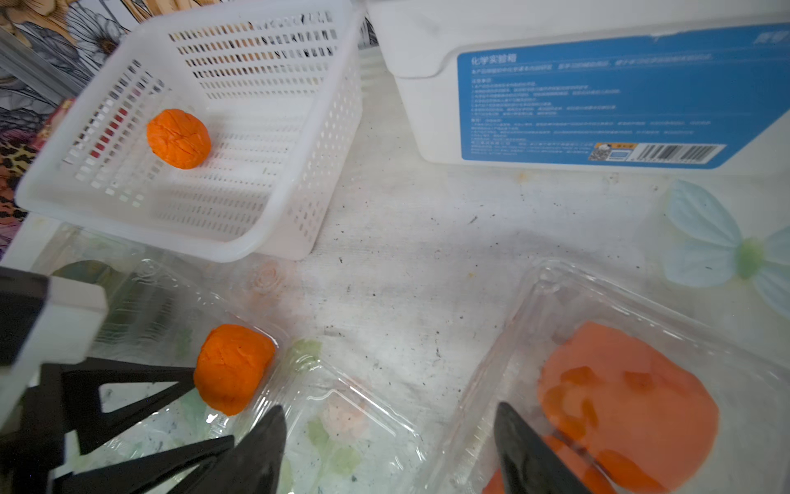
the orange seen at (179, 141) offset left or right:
left 269mm
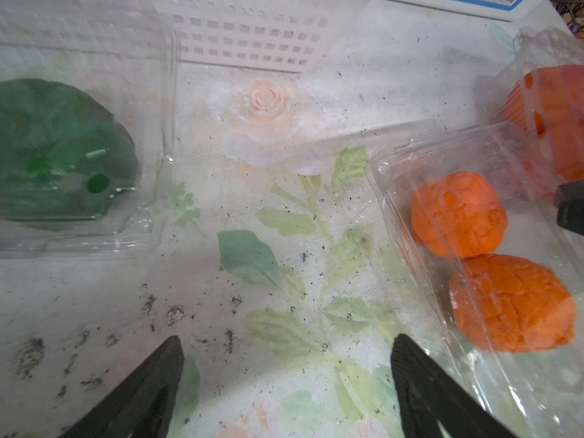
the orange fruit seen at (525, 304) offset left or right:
right 142mm
